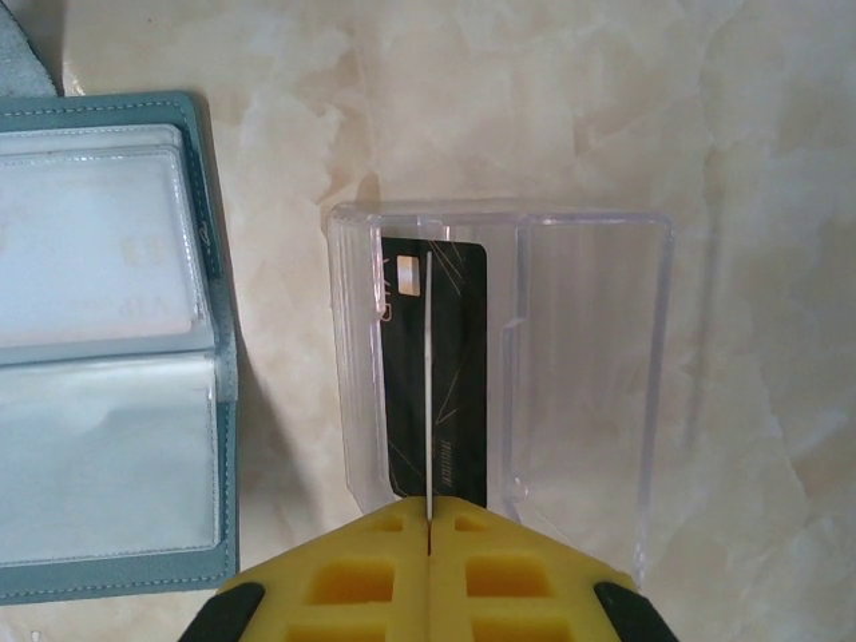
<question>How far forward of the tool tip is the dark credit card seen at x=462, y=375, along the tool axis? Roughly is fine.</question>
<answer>Roughly 45mm.</answer>
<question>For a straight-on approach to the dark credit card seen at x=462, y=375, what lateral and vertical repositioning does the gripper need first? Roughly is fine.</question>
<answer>Go 8mm right and 4mm up.</answer>
